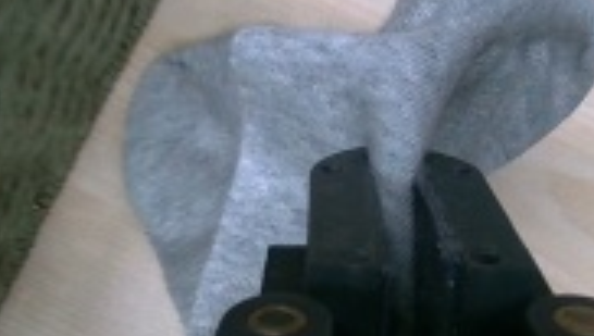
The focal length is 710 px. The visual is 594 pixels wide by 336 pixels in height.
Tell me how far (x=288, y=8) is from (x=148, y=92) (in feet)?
0.16

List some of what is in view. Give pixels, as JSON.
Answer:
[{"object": "grey sock", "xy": [487, 34]}]

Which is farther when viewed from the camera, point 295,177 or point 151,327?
point 151,327

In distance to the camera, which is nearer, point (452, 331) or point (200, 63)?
point (452, 331)

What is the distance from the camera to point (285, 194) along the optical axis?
0.377 ft

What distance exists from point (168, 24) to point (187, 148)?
3.9 cm

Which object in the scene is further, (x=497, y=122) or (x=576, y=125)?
(x=576, y=125)

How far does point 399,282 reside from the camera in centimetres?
9.5

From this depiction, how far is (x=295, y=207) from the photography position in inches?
4.51

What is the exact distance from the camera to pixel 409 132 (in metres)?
0.10

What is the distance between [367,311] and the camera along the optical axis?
0.08 meters

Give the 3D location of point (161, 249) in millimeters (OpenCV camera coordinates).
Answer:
(-40, 24, 214)

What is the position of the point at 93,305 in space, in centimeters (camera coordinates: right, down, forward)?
(-6.4, 4.3, 22.6)

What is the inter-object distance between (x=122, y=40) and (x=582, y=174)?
141 mm

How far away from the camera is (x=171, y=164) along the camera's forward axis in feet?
0.69

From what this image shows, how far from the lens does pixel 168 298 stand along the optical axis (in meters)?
0.22

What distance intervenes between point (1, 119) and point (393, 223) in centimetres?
10.3

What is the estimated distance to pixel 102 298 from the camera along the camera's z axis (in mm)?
225
